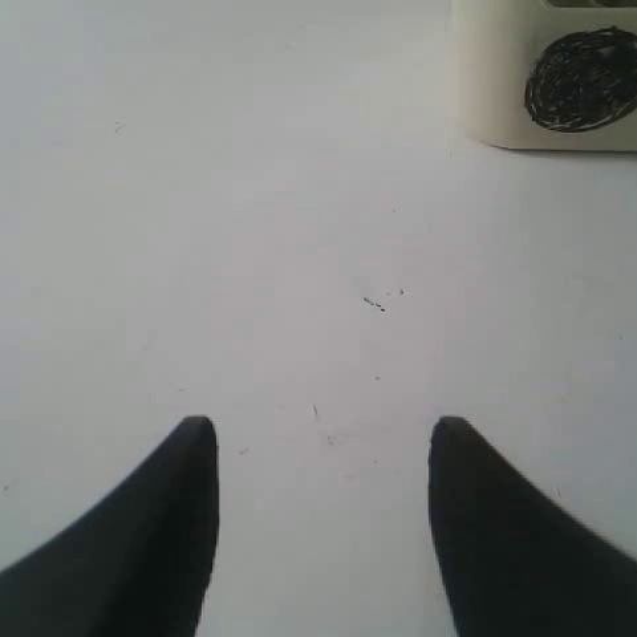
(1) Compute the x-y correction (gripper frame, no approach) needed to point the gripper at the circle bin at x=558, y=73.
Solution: Right 13.4 cm / up 5.5 cm
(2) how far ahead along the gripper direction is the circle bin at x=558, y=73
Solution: 28.5 cm
